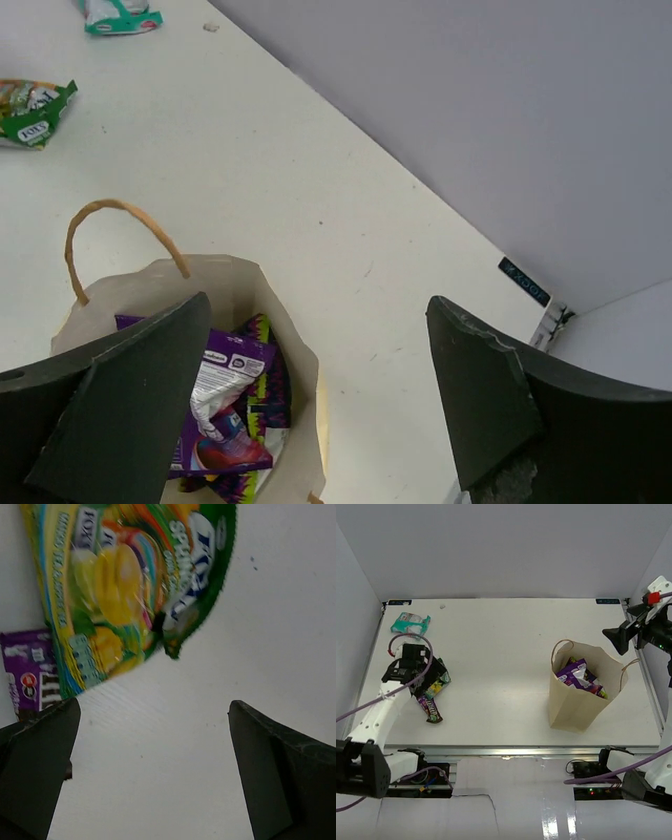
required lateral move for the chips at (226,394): left
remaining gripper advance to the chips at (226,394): 4.9 cm
